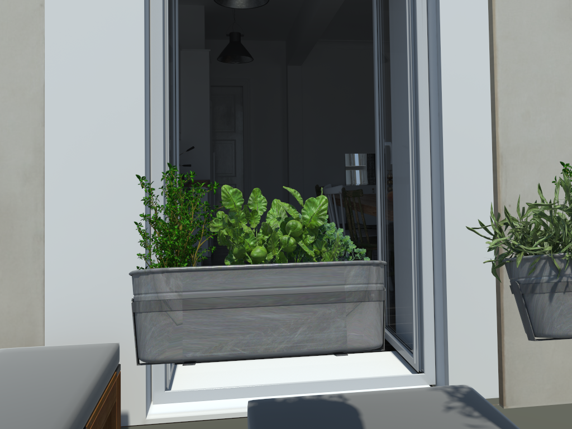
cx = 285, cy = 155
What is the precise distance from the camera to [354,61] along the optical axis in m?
8.21

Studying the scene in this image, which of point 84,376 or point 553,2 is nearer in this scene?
point 84,376

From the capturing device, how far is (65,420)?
1.15 meters

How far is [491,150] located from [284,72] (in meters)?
6.19

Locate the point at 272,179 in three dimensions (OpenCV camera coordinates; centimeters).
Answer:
(-22, 38, 797)

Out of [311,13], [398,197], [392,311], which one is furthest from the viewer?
[398,197]

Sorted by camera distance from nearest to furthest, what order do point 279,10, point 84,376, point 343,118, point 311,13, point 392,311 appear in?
point 84,376 → point 311,13 → point 279,10 → point 343,118 → point 392,311

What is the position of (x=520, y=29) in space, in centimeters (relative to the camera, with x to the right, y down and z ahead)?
(96, -52, 201)

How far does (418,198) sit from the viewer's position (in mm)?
2227

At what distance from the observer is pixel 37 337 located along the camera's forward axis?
68.5 inches

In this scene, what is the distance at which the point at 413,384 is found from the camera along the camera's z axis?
2.12 metres

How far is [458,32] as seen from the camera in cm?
208

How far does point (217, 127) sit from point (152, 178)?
5.97m

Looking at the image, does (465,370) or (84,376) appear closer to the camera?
(84,376)

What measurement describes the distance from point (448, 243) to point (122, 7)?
1.62 m

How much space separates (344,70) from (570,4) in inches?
244

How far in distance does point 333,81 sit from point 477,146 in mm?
6197

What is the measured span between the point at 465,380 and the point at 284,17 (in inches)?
222

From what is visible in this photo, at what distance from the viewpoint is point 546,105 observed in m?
2.02

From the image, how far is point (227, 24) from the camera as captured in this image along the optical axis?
712 centimetres

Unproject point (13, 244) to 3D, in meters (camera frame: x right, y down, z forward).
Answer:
(-0.96, 0.32, 1.74)

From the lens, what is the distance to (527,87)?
2.01 meters

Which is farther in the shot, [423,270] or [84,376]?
[423,270]
